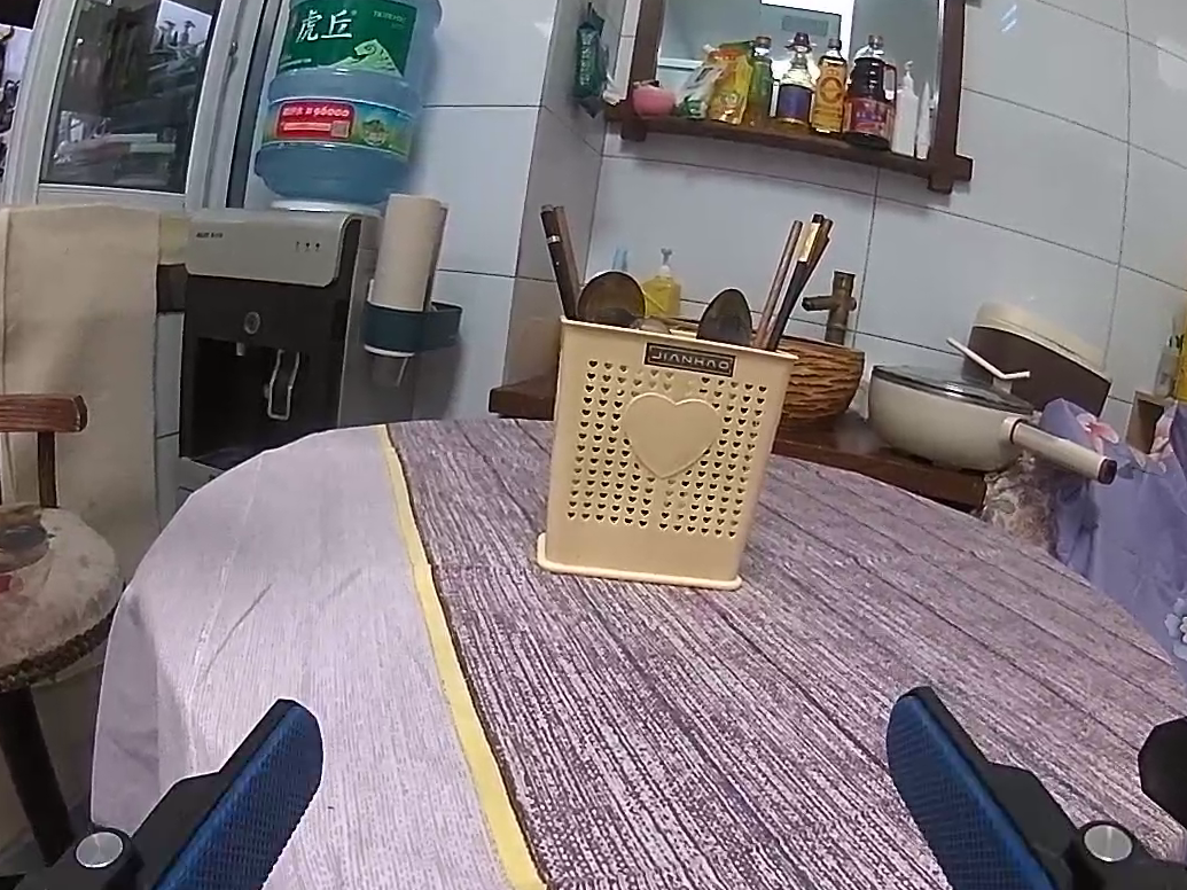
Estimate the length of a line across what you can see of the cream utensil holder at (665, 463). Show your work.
Actual size ≈ 13.0 cm
Opposite edges: (554, 444), (764, 473)
Size in the image = √((764 − 554)² + (473 − 444)²) = 212 px
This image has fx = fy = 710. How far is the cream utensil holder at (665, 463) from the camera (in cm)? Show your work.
Depth = focal length × actual size ÷ size in the image = 710 × 13.0 ÷ 212 = 43.5 cm
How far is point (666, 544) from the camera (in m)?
0.44
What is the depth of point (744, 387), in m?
0.41
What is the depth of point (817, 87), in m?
1.19
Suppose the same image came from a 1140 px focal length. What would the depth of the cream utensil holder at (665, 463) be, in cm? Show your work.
Depth = focal length × actual size ÷ size in the image = 1140 × 13.0 ÷ 212 = 69.9 cm
